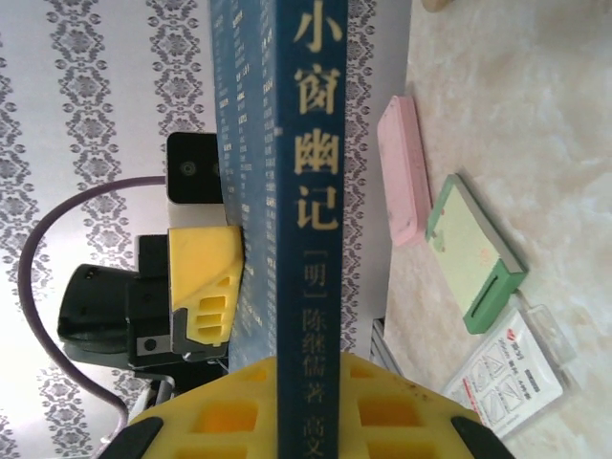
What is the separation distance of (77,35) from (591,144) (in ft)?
2.064

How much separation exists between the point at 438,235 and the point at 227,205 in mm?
326

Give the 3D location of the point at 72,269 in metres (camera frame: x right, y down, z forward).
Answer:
(-0.399, 0.061, 0.636)

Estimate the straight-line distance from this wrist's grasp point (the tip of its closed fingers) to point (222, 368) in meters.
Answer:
0.231

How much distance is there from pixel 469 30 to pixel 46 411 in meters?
0.930

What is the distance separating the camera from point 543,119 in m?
0.287

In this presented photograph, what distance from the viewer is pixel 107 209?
24.09 inches

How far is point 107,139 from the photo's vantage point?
57.9cm

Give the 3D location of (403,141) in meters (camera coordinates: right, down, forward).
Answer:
(0.129, -0.123, 0.499)

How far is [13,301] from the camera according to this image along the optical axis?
0.641m

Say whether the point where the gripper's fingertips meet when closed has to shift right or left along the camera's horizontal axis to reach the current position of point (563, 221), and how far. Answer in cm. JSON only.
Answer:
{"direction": "right", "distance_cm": 18.7}

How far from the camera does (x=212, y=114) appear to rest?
58.6 cm

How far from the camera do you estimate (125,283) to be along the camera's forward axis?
25.7cm

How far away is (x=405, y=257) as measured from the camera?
1.874 ft

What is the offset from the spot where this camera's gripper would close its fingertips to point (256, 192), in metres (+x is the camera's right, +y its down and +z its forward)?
(-0.015, -0.047, 0.013)

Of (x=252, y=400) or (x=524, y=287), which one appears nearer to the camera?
(x=252, y=400)

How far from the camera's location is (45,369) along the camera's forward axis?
0.689 meters

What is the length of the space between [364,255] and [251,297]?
581 millimetres

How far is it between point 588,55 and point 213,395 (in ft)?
1.011

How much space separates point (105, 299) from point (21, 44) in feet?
1.626

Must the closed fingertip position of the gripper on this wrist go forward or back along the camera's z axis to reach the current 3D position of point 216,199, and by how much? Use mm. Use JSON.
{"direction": "forward", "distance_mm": 120}

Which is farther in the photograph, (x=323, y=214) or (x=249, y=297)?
(x=249, y=297)

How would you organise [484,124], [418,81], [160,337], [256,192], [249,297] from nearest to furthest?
[256,192] → [249,297] → [160,337] → [484,124] → [418,81]

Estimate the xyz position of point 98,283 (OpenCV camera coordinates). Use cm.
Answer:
(-14.1, 3.4, 25.3)

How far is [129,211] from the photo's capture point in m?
0.617

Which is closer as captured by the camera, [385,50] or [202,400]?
[202,400]

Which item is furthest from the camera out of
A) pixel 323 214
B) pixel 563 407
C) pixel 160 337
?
pixel 563 407
